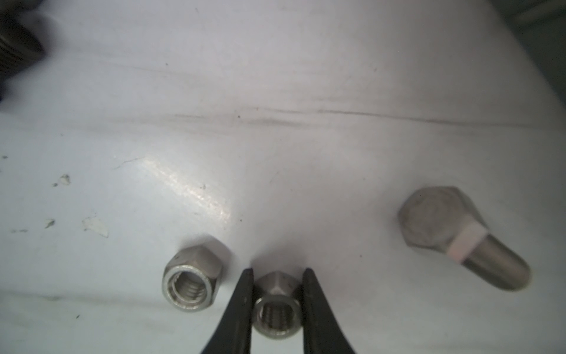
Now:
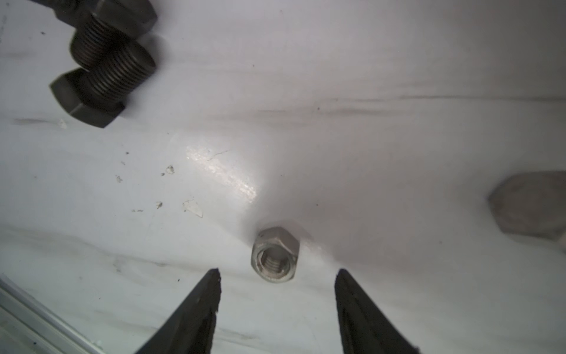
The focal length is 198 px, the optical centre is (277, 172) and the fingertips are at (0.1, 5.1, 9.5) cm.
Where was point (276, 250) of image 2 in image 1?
[191, 274]
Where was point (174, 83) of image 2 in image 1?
[68, 74]
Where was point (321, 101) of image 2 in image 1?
[241, 109]
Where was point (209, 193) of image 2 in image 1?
[115, 208]
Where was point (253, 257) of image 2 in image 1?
[164, 283]
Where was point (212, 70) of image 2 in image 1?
[117, 63]
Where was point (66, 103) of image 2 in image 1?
out of view
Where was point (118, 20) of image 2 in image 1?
out of view
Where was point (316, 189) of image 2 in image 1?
[239, 203]
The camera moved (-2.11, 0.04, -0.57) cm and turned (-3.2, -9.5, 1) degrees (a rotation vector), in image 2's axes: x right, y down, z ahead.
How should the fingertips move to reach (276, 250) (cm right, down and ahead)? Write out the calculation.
Same point in image 1: (191, 274)
Lens distortion: small
Without the rotation = (191, 274) rotated by (3.2, 9.5, -1) degrees = (231, 256)
Parallax in x = 231 - 276 = -45 px
Pixels from centre = 231 - 277 = -46 px
Depth = (focal length * move right - pixels from centre * move ahead) / parallax = (198 * (-2.11) - (-46) * (-0.57)) / (-45) = (-417.78 - 26.22) / (-45) = -444 / (-45) = 9.9 cm
Right of the camera ~ -0.1 cm
Down from the camera ~ 3.6 cm
Offset = (right, down, depth) - fingertips = (-0.1, 3.6, 9.9) - (0.1, 5.1, 9.5) = (-0.2, -1.5, 0.4) cm
Between the fingers? maybe
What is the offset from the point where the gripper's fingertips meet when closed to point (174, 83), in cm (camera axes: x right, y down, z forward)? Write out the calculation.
Same point in image 1: (68, 74)
Lens distortion: small
Without the rotation = (68, 74) rotated by (3.2, 9.5, -1) degrees = (122, 78)
Parallax in x = 122 - 174 = -52 px
Pixels from centre = 122 - 277 = -155 px
Depth = (focal length * move right - pixels from centre * move ahead) / parallax = (198 * (-2.11) - (-155) * (-0.57)) / (-52) = (-417.78 - 88.35) / (-52) = -506.13 / (-52) = 9.7 cm
Right of the camera ~ -5.1 cm
Down from the camera ~ -4.1 cm
Offset = (right, down, depth) - fingertips = (-5.1, -4.1, 9.7) - (0.1, 5.1, 9.5) = (-5.2, -9.2, 0.2) cm
Between the fingers? no
